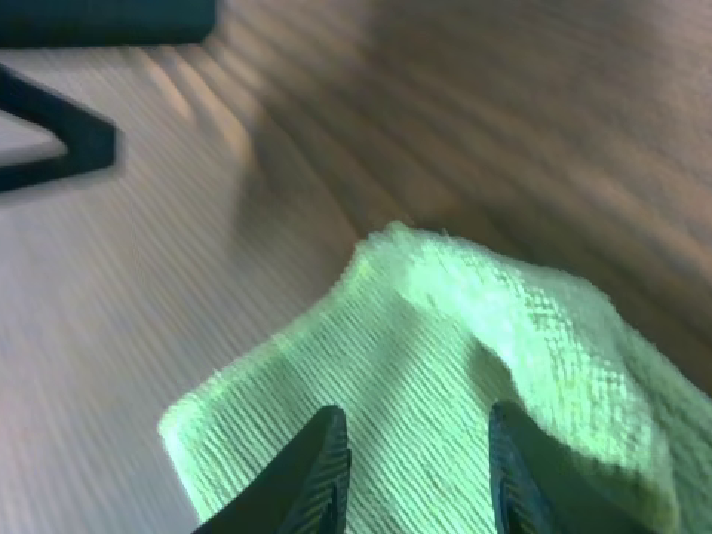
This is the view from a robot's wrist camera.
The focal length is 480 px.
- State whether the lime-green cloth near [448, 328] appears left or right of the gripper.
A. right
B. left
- A
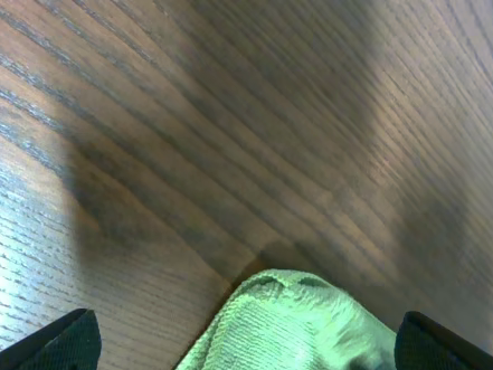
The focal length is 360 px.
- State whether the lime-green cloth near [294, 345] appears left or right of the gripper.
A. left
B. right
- B
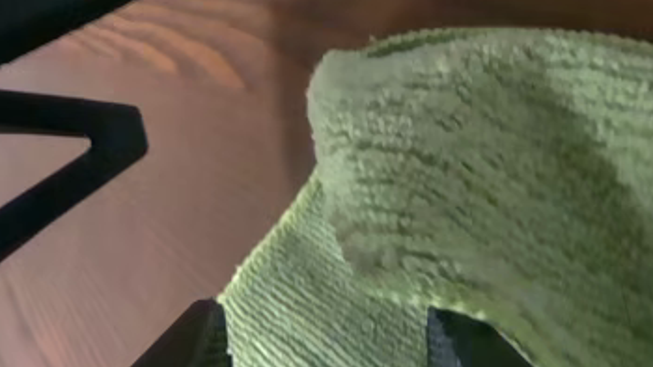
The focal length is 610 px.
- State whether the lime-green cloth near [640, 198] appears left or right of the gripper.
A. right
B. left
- A
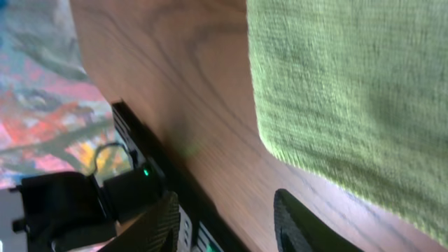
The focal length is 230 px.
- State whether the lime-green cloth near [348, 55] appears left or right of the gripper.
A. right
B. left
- A
